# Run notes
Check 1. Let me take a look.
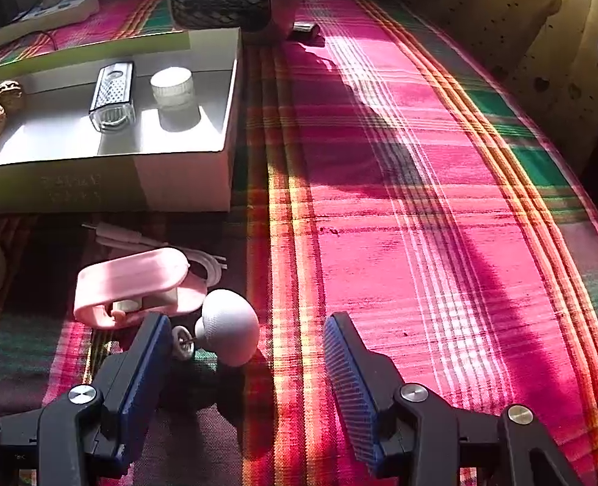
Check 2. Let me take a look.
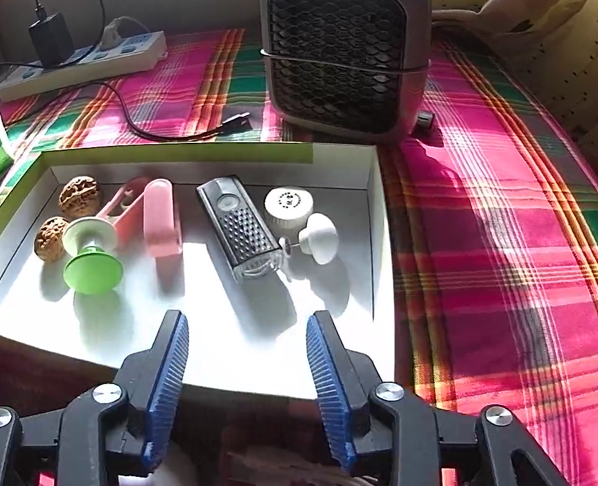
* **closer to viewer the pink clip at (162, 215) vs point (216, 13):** The pink clip at (162, 215)
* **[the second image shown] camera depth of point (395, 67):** 21.2 cm
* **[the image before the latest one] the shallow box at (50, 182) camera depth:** 14.4 cm
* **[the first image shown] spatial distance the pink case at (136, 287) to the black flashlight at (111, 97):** 13.6 cm
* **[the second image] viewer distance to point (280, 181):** 23.7 cm
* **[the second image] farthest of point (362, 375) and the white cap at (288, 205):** The white cap at (288, 205)
